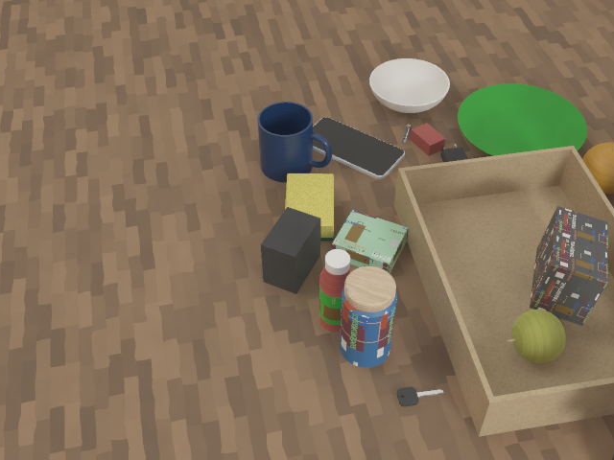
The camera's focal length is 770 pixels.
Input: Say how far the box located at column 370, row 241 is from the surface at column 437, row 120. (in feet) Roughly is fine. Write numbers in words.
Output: one foot
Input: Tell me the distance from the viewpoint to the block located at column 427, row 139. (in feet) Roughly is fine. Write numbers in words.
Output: four feet
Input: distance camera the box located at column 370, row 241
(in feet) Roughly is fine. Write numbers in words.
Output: three feet
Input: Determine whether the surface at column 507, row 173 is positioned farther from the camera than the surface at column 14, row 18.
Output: no
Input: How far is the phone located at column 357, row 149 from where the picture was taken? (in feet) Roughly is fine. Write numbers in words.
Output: four feet
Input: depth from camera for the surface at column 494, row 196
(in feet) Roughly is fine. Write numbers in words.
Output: four feet
